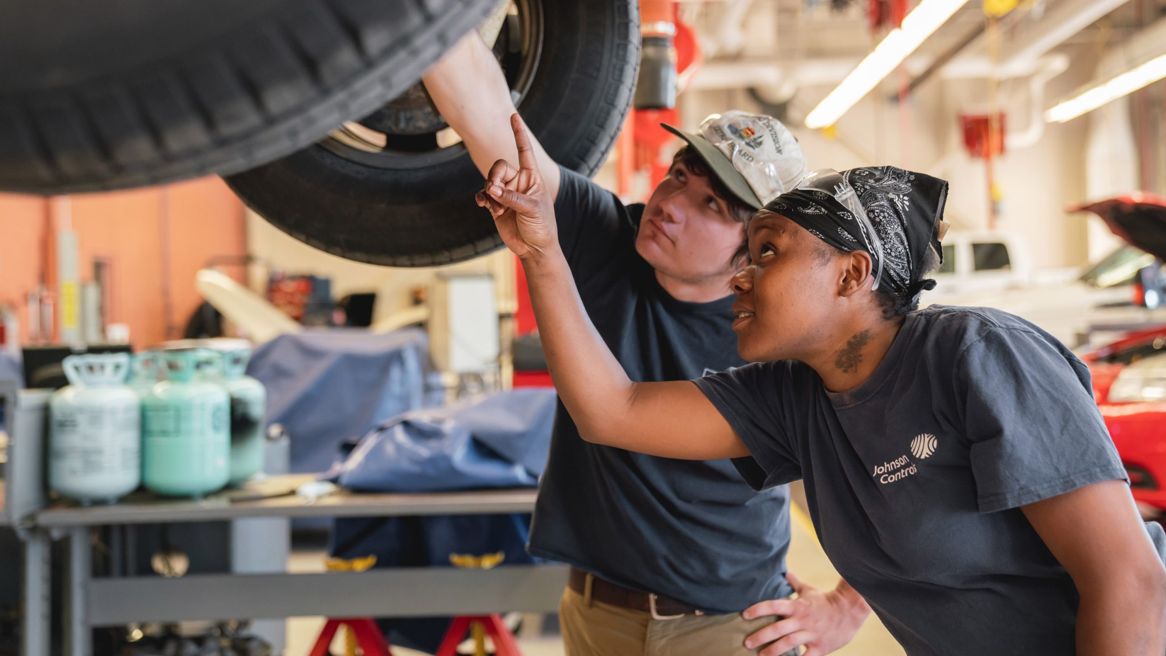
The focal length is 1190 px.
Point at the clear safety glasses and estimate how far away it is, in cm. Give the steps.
Pixel: (851, 204)
Endpoints: (820, 168), (882, 278)
Span in the image = √((882 - 820)² + (278 - 168)²) = 126 px
Physical span ≈ 16.3 cm
Depth = focal length × physical span / span in the image = 1190 × 16.3 / 126 = 153.9 cm
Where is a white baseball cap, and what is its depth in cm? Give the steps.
Pixel: (749, 154)
Endpoints: (661, 124), (801, 179)
Span in the image = √((801 - 661)² + (179 - 124)²) = 150 px
Physical span ≈ 23.1 cm
Depth = focal length × physical span / span in the image = 1190 × 23.1 / 150 = 183.3 cm
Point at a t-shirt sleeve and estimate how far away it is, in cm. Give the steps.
Pixel: (1031, 419)
Endpoints: (991, 328), (1061, 492)
Span in the image = √((1061 - 991)² + (492 - 328)²) = 178 px
Physical span ≈ 20.5 cm
Depth = focal length × physical span / span in the image = 1190 × 20.5 / 178 = 137.1 cm
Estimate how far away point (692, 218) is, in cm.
184.0
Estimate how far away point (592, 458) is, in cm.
189.4
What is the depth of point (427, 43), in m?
1.17
